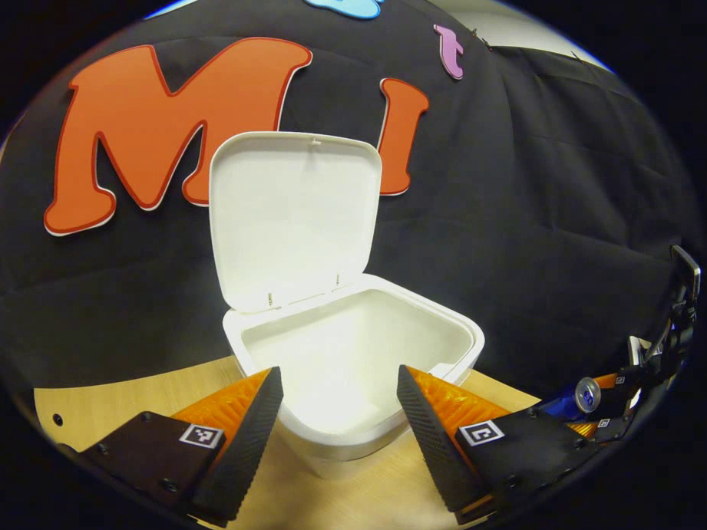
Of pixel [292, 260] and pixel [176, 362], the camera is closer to pixel [292, 260].
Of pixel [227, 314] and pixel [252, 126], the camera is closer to pixel [227, 314].
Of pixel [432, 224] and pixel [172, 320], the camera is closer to pixel [172, 320].
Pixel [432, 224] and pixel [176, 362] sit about 72.7 centimetres from each other.
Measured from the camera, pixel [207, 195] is 28.4 centimetres away.
